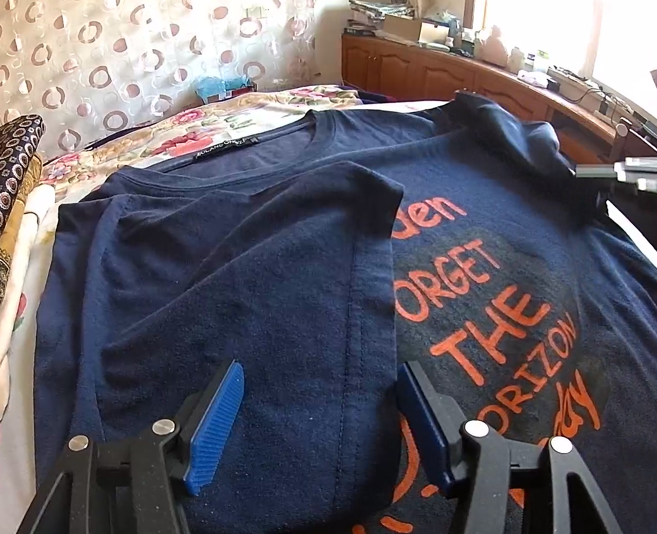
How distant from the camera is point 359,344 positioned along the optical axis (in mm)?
122

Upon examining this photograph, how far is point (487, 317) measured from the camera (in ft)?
0.45

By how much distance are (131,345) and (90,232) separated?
11.5cm

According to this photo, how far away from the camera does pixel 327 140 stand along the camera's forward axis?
10.05 inches

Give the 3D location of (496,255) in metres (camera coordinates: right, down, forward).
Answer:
(0.100, -0.008, 0.166)

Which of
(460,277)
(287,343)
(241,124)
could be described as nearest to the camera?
(287,343)

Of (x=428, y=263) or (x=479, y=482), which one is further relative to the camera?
(x=428, y=263)

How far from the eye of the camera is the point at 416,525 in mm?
76

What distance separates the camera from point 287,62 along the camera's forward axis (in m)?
1.64

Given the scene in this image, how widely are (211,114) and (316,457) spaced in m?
1.25

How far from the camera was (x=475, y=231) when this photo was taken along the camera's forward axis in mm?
181

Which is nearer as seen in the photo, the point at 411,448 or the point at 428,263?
the point at 411,448

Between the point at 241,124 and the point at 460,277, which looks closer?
the point at 460,277

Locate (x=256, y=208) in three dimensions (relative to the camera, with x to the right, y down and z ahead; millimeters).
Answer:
(-42, -34, 176)

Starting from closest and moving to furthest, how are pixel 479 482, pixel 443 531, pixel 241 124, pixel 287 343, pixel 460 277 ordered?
1. pixel 479 482
2. pixel 443 531
3. pixel 287 343
4. pixel 460 277
5. pixel 241 124

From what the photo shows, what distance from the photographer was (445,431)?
68 millimetres

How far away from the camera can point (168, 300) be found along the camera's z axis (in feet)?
0.45

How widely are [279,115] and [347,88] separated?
0.47 metres

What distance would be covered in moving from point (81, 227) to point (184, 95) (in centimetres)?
178.7

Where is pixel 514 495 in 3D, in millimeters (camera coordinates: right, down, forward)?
(71, 83, 76)

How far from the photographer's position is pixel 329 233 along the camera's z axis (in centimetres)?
15.5

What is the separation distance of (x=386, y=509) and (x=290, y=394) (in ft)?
0.18

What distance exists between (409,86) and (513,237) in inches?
63.95
